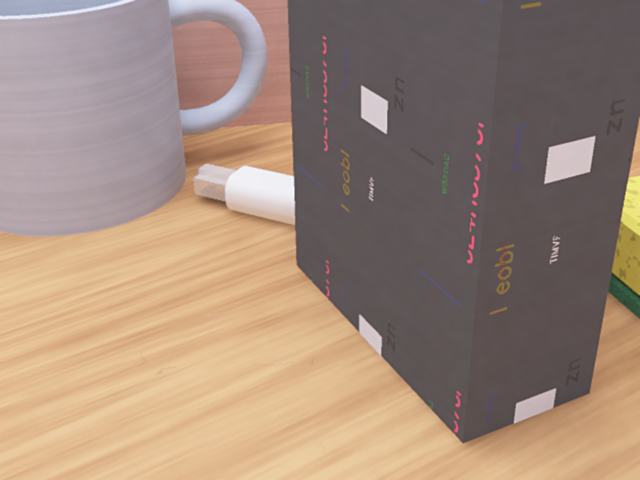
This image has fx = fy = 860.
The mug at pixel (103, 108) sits 11 inches from the camera.
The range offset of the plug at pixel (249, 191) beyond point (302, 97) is 2 inches.
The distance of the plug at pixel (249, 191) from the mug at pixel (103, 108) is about 2 inches.
